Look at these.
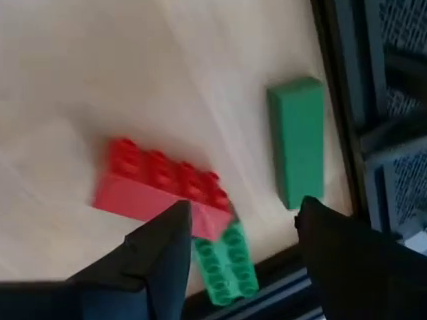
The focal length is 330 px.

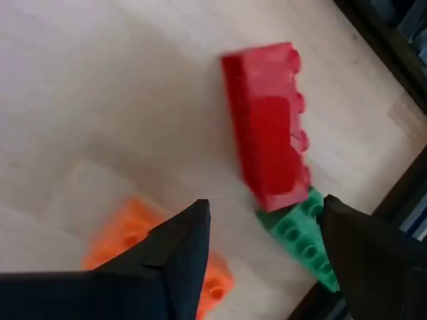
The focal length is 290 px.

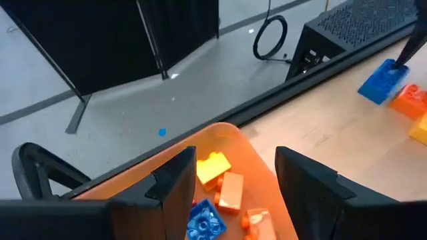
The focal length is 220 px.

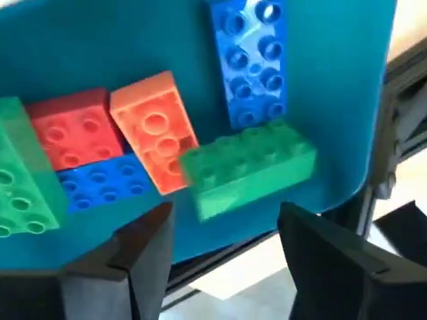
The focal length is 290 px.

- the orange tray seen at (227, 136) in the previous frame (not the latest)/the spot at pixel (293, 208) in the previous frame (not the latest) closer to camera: The spot at pixel (293, 208) in the previous frame (not the latest)
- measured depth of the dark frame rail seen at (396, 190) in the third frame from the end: 6.5 inches
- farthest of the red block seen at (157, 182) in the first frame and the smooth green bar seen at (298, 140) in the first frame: The smooth green bar
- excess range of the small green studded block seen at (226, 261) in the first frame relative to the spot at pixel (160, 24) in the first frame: 2.3 inches
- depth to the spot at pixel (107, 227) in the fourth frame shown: 7.6 inches
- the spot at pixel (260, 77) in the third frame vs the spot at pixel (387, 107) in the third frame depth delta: 43.6 inches
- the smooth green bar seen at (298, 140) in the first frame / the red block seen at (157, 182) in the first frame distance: 2.9 inches
